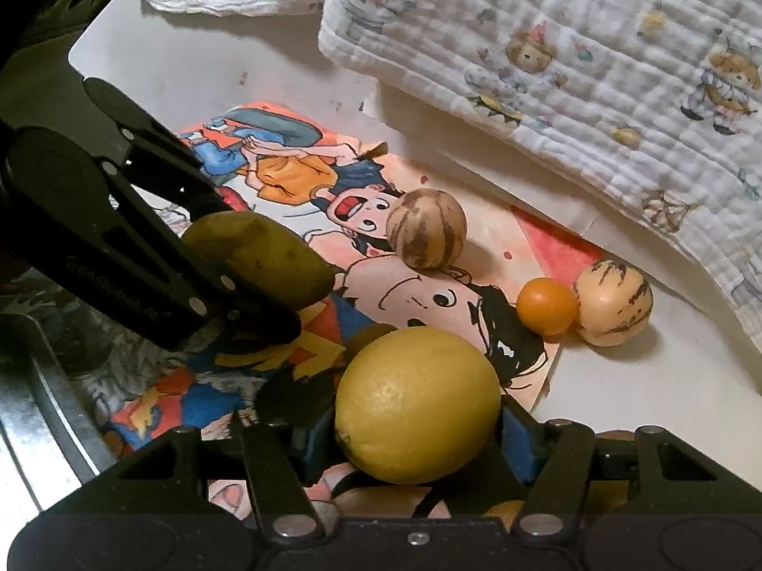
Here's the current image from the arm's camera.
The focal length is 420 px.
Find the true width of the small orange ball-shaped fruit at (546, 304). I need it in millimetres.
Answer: Approx. 35mm
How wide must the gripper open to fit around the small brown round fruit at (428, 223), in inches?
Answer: Approx. 1.9in
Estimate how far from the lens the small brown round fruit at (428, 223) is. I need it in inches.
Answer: Approx. 9.3in
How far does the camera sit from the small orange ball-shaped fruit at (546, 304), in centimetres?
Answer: Approx. 23.0cm
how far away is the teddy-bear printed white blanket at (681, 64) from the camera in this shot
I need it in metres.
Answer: Approx. 0.178m
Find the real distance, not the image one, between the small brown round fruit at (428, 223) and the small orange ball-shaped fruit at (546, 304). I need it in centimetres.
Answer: Approx. 8.1cm
